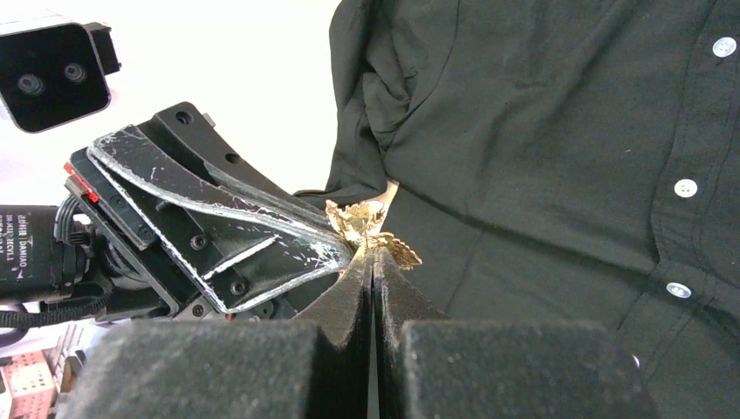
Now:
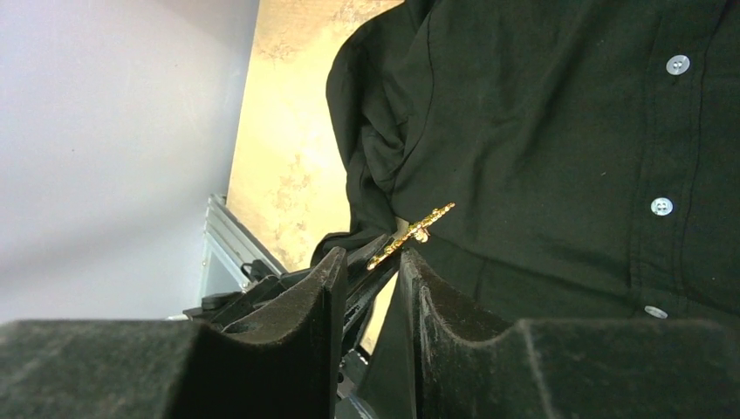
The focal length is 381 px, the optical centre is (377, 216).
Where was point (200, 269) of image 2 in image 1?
hidden
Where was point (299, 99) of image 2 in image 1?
[285, 40]
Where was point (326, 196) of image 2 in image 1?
[301, 151]
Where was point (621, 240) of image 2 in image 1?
[640, 219]
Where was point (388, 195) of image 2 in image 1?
[383, 150]
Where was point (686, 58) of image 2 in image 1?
[733, 41]
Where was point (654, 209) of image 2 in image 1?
[677, 190]
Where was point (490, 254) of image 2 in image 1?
[498, 221]
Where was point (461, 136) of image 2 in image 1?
[477, 96]
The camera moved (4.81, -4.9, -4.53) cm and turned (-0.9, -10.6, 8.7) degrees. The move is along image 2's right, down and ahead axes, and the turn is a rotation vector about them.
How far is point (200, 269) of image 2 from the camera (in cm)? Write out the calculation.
In image 1: hidden, so can't triangulate
Estimated depth ≈ 78.0 cm
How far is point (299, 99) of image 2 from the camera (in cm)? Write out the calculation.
In image 1: (285, 40)
Lens distortion: small
Without the rotation = (285, 40) rotated by (0.9, 10.6, -8.7) degrees = (331, 49)
Shift in y = 49 - 99 = -50 px
Pixels from centre = 49 - 216 = -167 px
Depth = (focal length * move down - pixels from centre * move ahead) / shift = (381 * (-4.9) - (-167) * (-4.53)) / (-50) = (-1866.9 - 756.51) / (-50) = -2623.41 / (-50) = 52.5 cm
